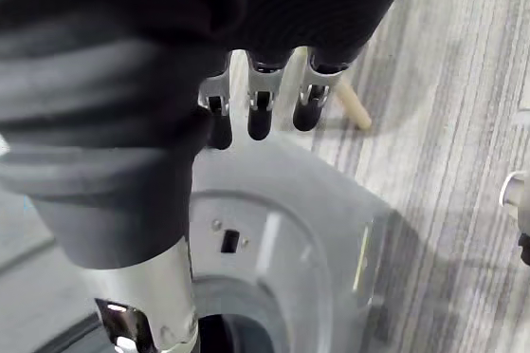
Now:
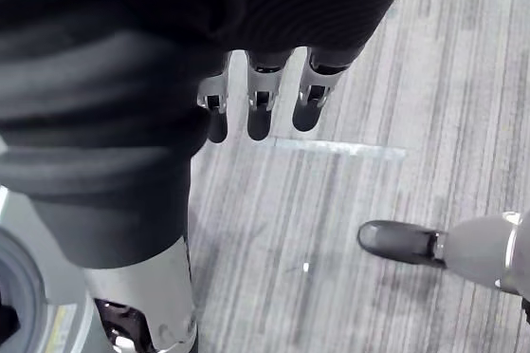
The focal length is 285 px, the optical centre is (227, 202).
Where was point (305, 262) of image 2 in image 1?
out of view
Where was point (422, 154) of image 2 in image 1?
out of view
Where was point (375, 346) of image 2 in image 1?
out of view
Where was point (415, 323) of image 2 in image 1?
out of view
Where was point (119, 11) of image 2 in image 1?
on the gripper
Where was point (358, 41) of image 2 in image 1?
on the gripper
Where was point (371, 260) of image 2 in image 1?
out of view
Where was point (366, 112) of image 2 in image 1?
out of view
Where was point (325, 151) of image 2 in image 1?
out of view
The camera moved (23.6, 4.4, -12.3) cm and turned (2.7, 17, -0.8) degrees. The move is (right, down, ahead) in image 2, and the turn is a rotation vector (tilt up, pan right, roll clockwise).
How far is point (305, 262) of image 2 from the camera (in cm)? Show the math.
In image 1: out of view, so can't triangulate
Depth by eye ≈ 55.9 cm
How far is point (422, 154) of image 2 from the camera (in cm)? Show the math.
In image 1: out of view, so can't triangulate
Depth by eye ≈ 52.6 cm
